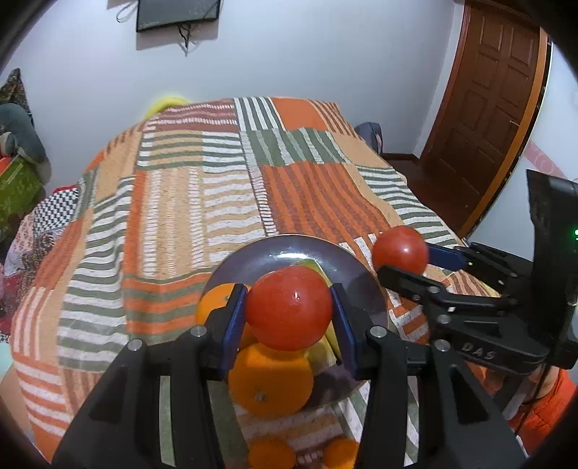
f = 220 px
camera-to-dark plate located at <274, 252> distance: 25.6 cm
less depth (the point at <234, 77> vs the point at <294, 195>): the point at <294, 195>
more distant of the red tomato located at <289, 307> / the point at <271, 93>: the point at <271, 93>
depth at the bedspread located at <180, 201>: 29.8 cm
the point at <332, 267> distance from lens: 24.9 cm
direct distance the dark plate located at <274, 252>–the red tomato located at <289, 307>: 16.2 cm
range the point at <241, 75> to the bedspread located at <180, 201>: 101.5 cm
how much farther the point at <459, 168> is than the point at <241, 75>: 53.2 cm
